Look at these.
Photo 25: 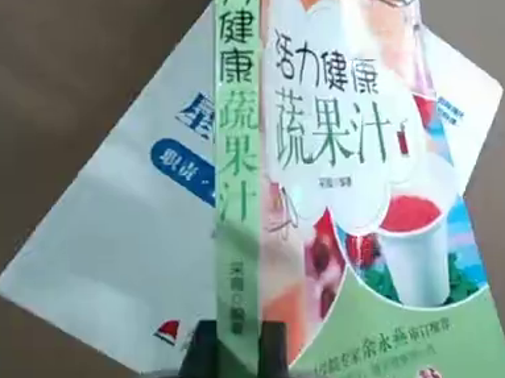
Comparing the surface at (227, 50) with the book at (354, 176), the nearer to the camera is the surface at (227, 50).
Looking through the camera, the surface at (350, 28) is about 9.7 inches away.
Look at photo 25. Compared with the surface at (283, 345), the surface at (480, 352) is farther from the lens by 3.6 inches.
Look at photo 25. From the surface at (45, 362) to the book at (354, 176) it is 6.3 inches.
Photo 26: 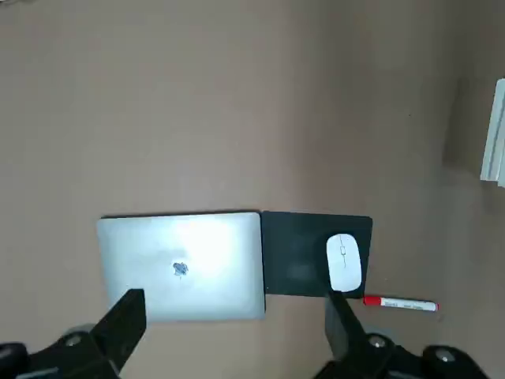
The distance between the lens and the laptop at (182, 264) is 22.6 inches.
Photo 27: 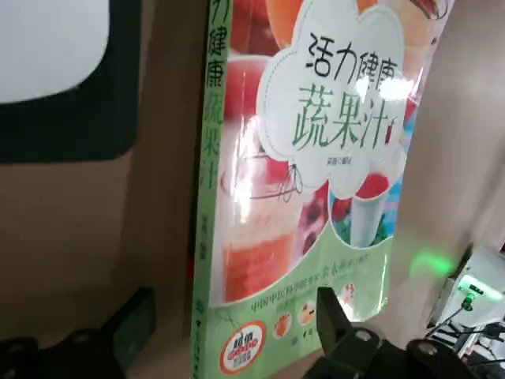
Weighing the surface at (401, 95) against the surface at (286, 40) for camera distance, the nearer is the surface at (286, 40).
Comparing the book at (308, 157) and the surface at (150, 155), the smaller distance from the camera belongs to the surface at (150, 155).
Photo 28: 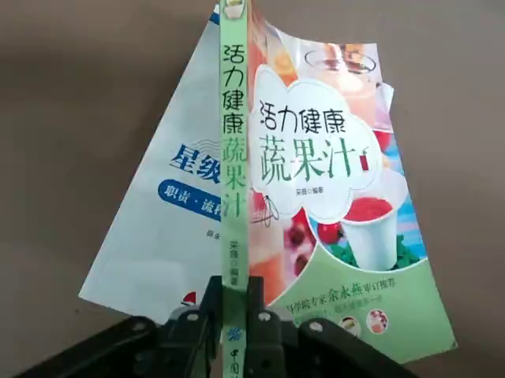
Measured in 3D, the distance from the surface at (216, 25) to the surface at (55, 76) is 5.5 inches.
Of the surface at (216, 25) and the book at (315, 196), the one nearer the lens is the book at (315, 196).
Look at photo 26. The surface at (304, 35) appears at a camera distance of 20.2 inches.
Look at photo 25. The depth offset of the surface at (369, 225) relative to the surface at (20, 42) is -1.5 inches.
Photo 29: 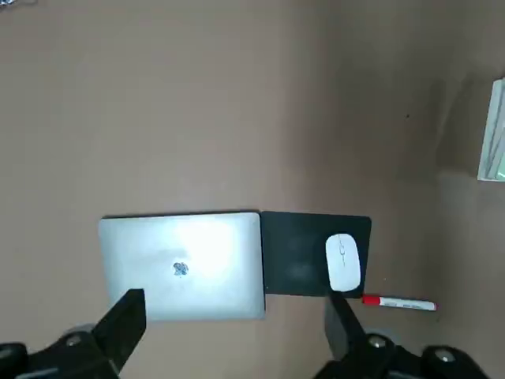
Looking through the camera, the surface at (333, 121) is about 21.3 inches away.
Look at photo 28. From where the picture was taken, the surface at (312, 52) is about 10.4 inches away.
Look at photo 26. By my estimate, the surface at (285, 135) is 21.3 inches from the camera.
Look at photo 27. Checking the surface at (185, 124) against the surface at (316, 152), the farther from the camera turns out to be the surface at (316, 152).
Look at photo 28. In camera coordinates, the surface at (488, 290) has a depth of 11.7 inches.
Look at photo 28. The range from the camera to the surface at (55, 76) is 9.7 inches.
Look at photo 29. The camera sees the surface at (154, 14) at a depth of 20.5 inches.
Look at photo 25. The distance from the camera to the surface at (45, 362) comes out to 9.0 inches.
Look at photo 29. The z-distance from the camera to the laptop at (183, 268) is 22.8 inches.
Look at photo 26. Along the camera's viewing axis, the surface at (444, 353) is 3.5 inches out.
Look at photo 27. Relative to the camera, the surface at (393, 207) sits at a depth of 9.3 inches.
